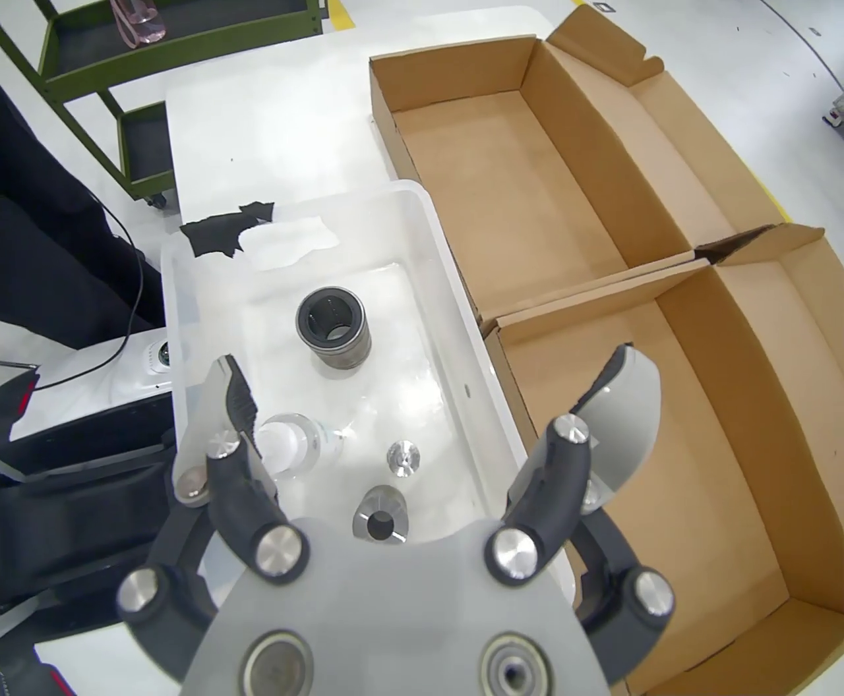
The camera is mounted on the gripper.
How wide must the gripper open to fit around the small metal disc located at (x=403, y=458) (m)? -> Approximately 0.028m.
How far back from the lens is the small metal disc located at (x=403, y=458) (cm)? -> 26.9cm or so.
